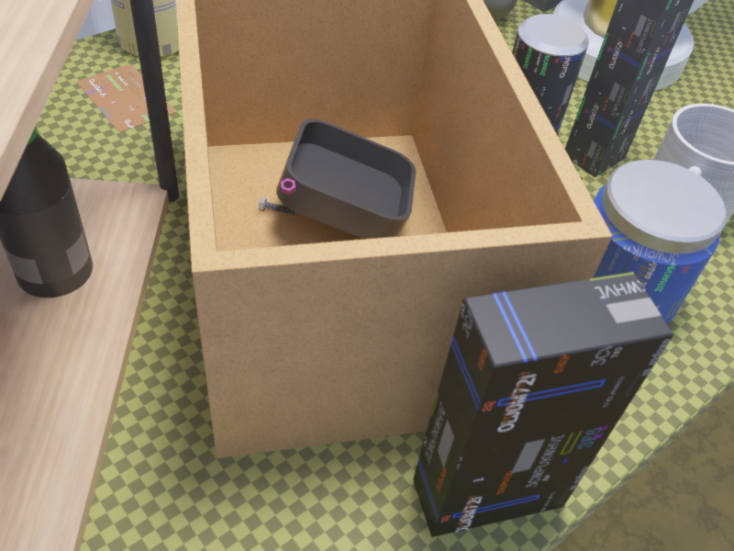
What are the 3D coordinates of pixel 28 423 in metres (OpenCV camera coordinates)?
(-0.200, 0.088, 0.453)

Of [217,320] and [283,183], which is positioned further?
[283,183]

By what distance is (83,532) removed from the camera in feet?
1.391

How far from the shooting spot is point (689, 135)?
2.058 ft

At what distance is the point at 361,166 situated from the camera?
625 millimetres

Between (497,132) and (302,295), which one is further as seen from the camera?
(497,132)

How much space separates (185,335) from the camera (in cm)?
51.9

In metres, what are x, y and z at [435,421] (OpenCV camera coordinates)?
(0.036, 0.077, 0.400)

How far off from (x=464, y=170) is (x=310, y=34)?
0.162 meters

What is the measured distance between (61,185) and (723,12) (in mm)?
769

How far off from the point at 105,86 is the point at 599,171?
0.446m

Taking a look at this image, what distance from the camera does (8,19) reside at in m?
0.348

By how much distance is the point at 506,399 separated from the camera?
335mm

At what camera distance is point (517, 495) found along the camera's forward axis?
1.391 feet

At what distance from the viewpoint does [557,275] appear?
1.269ft

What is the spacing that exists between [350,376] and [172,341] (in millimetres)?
154

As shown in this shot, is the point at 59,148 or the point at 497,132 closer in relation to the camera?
the point at 497,132

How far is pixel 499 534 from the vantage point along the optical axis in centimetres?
44.4

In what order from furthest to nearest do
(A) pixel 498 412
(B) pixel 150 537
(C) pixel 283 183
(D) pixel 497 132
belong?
(C) pixel 283 183, (D) pixel 497 132, (B) pixel 150 537, (A) pixel 498 412

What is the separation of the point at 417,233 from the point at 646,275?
17.5cm

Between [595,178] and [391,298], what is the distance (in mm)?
358

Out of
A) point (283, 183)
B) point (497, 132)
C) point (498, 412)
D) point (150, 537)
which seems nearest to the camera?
point (498, 412)

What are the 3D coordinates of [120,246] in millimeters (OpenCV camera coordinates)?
(-178, -21, 551)
